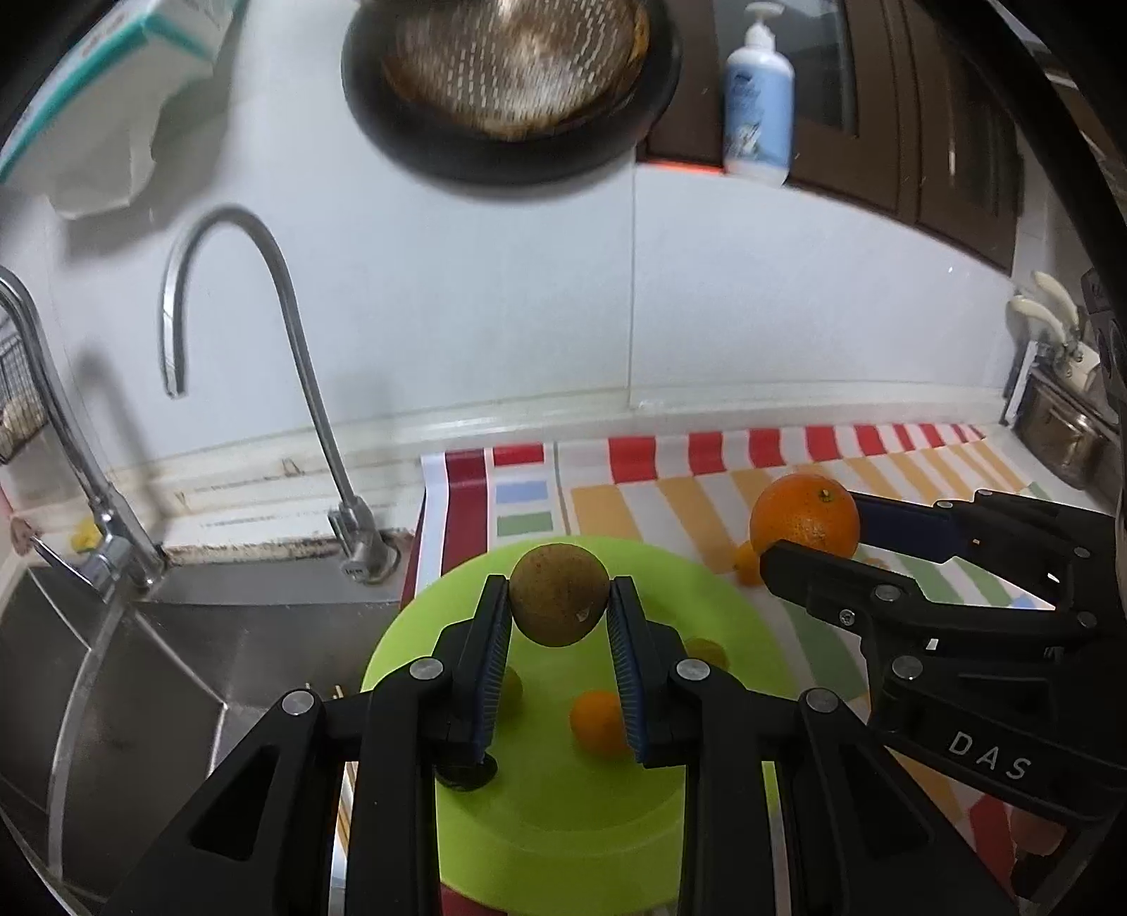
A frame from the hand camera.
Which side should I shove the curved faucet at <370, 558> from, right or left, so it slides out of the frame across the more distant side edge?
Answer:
Left
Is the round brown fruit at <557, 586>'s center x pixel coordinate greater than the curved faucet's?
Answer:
Yes
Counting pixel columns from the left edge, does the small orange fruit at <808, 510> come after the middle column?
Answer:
Yes
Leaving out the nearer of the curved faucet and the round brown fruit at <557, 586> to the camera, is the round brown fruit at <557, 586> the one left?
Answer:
No
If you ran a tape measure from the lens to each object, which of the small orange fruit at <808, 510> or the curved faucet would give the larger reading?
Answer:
The curved faucet
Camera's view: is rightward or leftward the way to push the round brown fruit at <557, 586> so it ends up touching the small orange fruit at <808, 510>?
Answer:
Rightward
